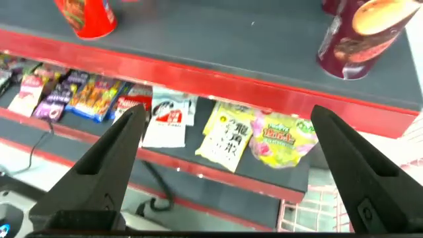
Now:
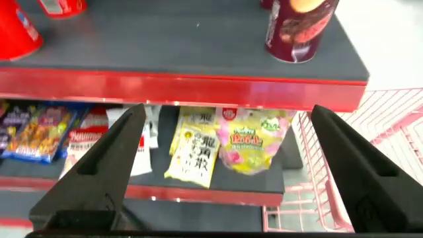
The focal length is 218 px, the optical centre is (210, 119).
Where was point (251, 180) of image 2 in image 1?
[276, 173]
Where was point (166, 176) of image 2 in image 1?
[196, 153]
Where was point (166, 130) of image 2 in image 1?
[203, 111]
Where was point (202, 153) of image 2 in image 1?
[233, 138]
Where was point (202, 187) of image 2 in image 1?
[227, 170]
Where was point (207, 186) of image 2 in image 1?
[233, 170]
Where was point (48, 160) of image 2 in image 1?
[99, 119]
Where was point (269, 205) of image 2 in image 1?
[288, 200]
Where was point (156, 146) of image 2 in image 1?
[192, 124]
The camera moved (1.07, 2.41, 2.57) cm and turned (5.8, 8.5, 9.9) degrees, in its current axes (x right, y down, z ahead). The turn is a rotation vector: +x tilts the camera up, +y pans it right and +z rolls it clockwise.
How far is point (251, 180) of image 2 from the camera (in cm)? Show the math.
Match in image 1: (276, 173)
Lens distortion: small
With the camera's turn undone = (276, 173) rotated by (-5.8, -8.5, -9.9) degrees = (253, 185)
Shift in y = 185 - 180 = 5 px, too small to triangulate
Estimated depth ≈ 60.7 cm
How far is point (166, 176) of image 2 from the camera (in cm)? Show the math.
Match in image 1: (196, 153)
Lens distortion: small
With the camera's turn undone = (196, 153) rotated by (-5.8, -8.5, -9.9) degrees = (171, 182)
Shift in y = 182 - 176 = 6 px, too small to triangulate
Estimated depth ≈ 60.7 cm
